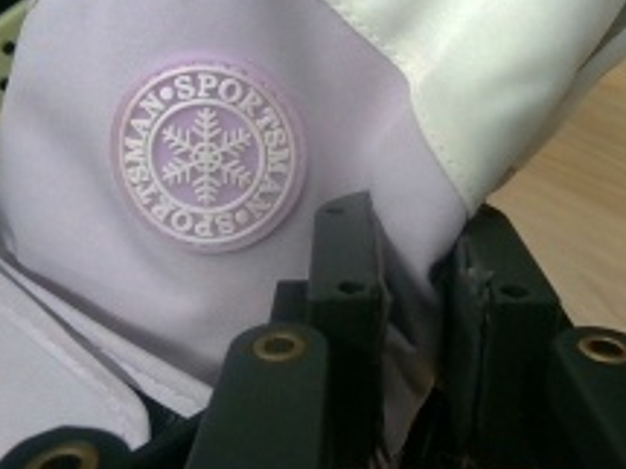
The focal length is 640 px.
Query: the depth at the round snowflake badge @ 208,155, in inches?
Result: That's 4 in.
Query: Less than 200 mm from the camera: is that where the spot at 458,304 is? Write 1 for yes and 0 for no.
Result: 1
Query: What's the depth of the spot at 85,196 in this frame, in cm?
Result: 10 cm or so.
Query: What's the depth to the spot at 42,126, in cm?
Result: Somewhere near 10 cm.
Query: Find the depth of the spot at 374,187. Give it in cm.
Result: Estimated at 10 cm.
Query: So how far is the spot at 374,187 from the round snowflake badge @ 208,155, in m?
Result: Around 0.03 m.
